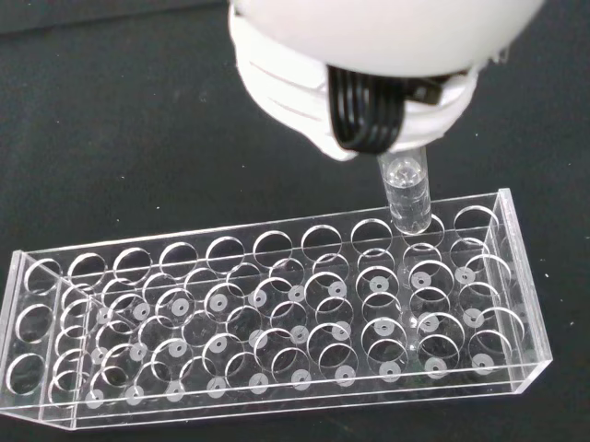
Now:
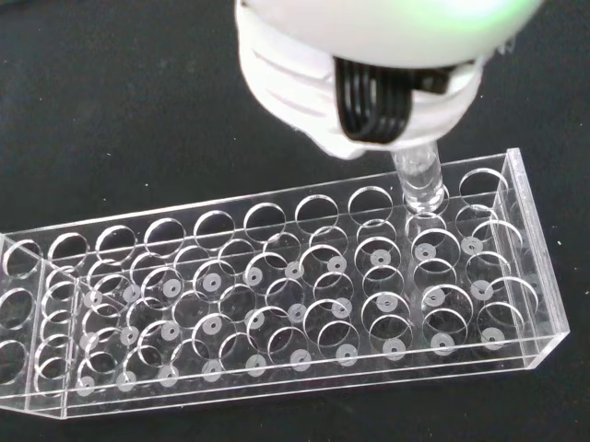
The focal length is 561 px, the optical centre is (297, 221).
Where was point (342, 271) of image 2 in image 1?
[343, 296]
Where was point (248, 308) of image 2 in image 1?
[252, 328]
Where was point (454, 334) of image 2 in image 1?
[447, 359]
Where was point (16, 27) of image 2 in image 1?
[35, 52]
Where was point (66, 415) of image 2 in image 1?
[76, 426]
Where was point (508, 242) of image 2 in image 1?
[498, 274]
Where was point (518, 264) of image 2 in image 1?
[507, 295]
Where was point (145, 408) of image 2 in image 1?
[151, 421]
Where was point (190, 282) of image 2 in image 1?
[200, 302]
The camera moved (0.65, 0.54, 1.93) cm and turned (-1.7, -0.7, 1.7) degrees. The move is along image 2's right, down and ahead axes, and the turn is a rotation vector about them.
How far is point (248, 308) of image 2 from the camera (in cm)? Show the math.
Same point in image 1: (252, 328)
Lens distortion: small
Without the rotation = (252, 328) rotated by (1.7, 0.7, -1.7) degrees = (262, 312)
Disparity in x = 262 - 248 = 14 px
Pixels from centre = 262 - 297 = -35 px
Depth = (focal length × move right - pixels from centre × move ahead) / disparity = (561 × 0.65 - (-35) × 1.93) / 14 = (364.65 - (-67.55)) / 14 = 432.2 / 14 = 30.9 cm
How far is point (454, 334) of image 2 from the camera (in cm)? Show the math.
Same point in image 1: (447, 359)
Lens distortion: small
Without the rotation = (447, 359) rotated by (1.7, 0.7, -1.7) degrees = (457, 337)
Disparity in x = 457 - 454 = 3 px, too small to triangulate
Depth ≈ 27.8 cm
